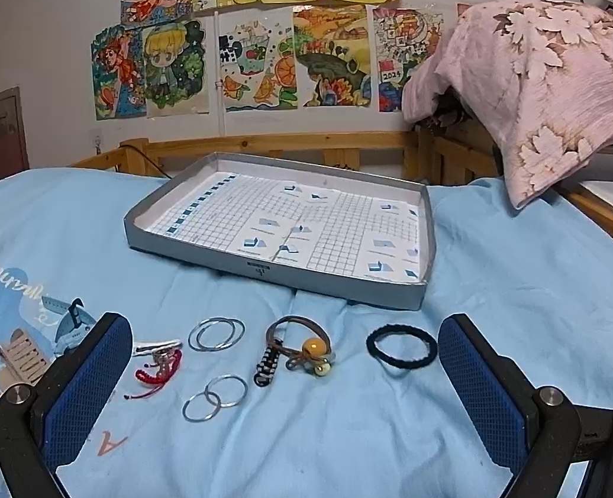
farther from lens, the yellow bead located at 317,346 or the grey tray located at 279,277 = the grey tray
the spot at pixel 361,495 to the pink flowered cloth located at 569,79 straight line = 571 millimetres
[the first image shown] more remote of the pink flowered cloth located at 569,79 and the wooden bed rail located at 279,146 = the wooden bed rail
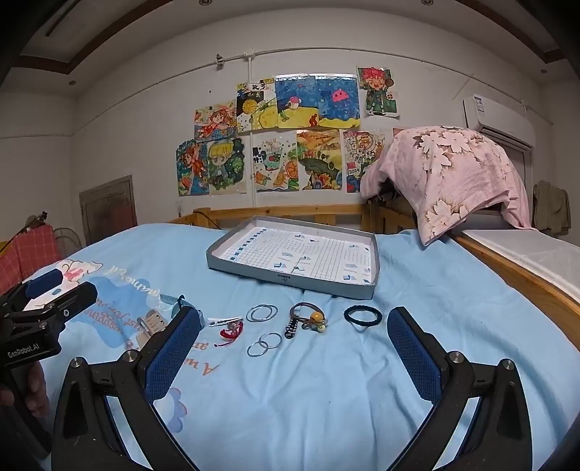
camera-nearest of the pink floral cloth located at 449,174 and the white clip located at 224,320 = the white clip
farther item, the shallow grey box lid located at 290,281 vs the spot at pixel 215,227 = the spot at pixel 215,227
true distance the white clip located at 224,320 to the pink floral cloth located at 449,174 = 616 millimetres
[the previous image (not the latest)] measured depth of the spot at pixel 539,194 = 429 millimetres
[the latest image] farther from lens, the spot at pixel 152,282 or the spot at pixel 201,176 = the spot at pixel 201,176
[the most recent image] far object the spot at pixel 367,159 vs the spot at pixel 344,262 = the spot at pixel 367,159
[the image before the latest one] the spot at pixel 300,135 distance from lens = 1187 millimetres
